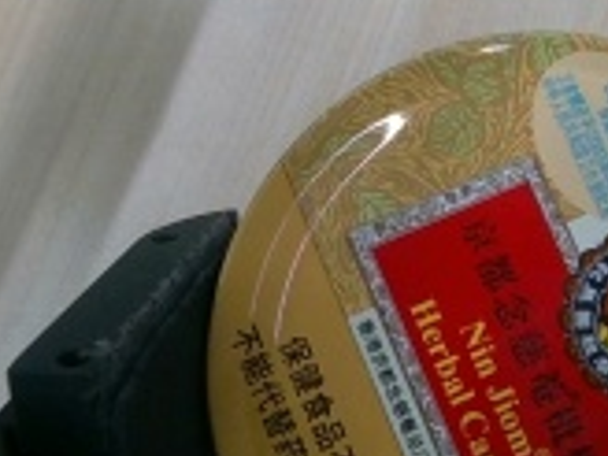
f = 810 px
Operator: Would you say the point at (305,409) sits under 2 inches away from the camera? (Y/N)
Robot: N.
Operator: Determine whether the point at (283,94) is positioned farther from the camera than the point at (509,209). (Y/N)
Robot: Y.
Operator: Depth estimate for the point at (350,405), please. (Unit: inches) Use a full sentence.
Robot: The camera sees the point at (350,405) at a depth of 3.1 inches.
Operator: If you stretched a string from the point at (509,209) straight to the point at (283,94), how long would it be in inches? Use a full sentence.
Robot: A string stretched from the point at (509,209) to the point at (283,94) would measure 3.7 inches.
Operator: Does the point at (480,31) lie farther from the camera than the point at (365,116)? (Y/N)
Robot: Y.
Operator: Please give distance of the point at (480,31) from the point at (305,409). (Unit: inches) Reply in plain English.
Robot: Straight-line distance, the point at (480,31) to the point at (305,409): 4.2 inches.
Operator: What's the length of the vector from the point at (350,405) to the point at (365,116) in inches? Use a full sentence.
Robot: The direct distance between the point at (350,405) and the point at (365,116) works out to 1.1 inches.
